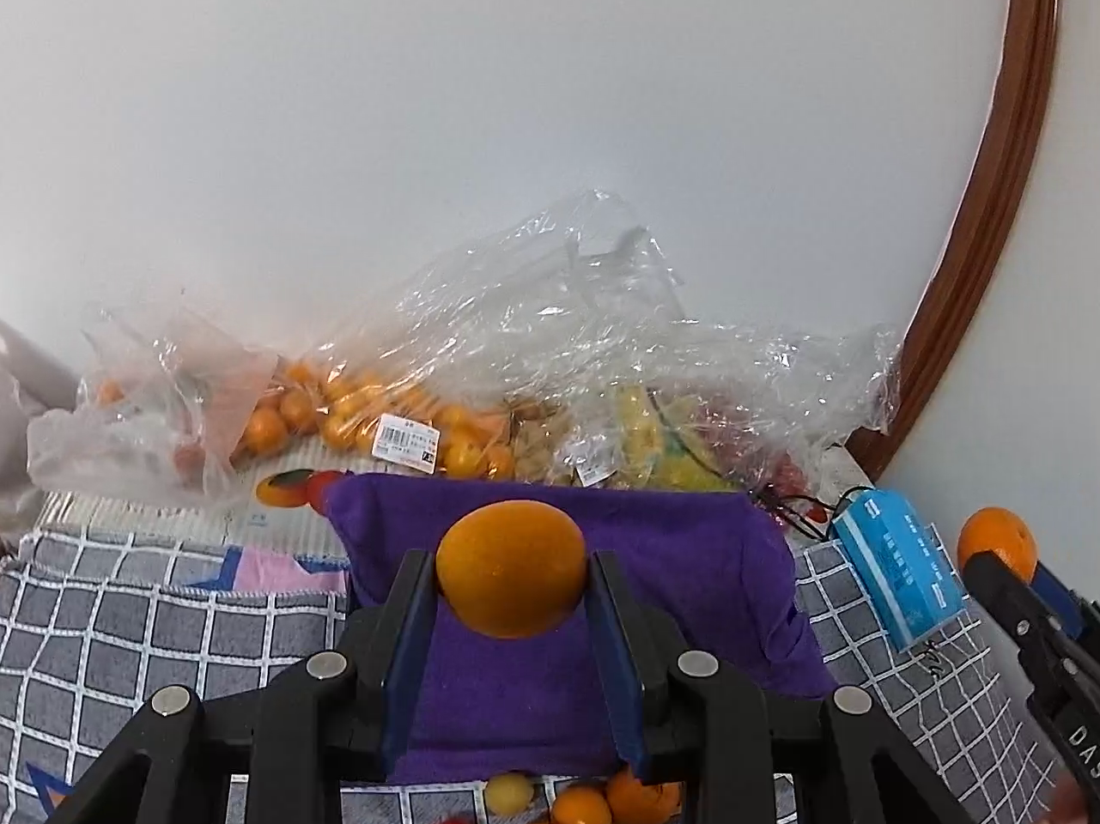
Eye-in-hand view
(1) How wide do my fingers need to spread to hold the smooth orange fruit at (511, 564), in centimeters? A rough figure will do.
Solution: 3 centimeters.
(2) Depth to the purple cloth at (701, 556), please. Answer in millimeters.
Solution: 420 millimeters.
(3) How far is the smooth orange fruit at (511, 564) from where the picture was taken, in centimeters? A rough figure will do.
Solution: 11 centimeters.
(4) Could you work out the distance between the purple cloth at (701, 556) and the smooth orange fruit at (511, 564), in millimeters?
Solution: 363 millimeters.
